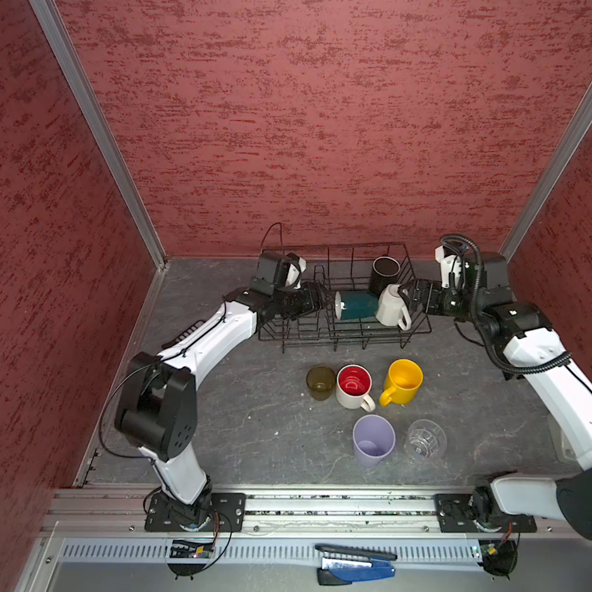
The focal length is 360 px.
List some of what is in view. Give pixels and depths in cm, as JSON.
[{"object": "black mug", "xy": [383, 267], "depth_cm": 105.3}, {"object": "olive green glass cup", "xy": [319, 379], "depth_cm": 87.8}, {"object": "white mug red inside", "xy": [353, 383], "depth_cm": 93.5}, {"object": "lavender cup", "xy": [374, 437], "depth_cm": 77.5}, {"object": "clear glass cup", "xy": [425, 440], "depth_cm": 84.9}]
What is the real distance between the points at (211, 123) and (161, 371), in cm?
67.8
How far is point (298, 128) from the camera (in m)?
0.910
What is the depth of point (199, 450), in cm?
83.5
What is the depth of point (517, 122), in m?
0.915
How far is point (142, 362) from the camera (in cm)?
47.8
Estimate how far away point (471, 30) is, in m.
0.756
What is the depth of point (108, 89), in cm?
85.1
